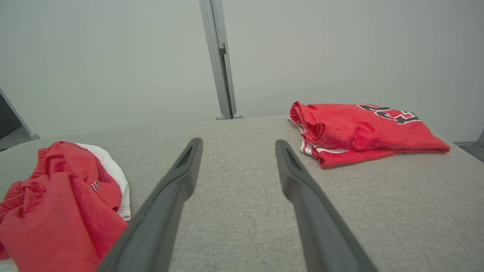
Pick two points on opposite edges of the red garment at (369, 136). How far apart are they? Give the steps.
True size ≈ 20.0 cm
Edge pixels: (301, 134), (439, 139)
Size in the image = sqrt((439 - 301)^2 + (139 - 134)^2) = 138 px
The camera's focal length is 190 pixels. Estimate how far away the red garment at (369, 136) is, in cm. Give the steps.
Distance from the camera = focal length * true size / size in the image = 190 * 20.0 / 138 = 27.5 cm
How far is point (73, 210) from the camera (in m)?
0.180
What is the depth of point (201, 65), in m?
0.654
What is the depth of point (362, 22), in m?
0.549
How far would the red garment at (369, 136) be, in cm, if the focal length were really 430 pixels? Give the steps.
Distance from the camera = focal length * true size / size in the image = 430 * 20.0 / 138 = 62.3 cm
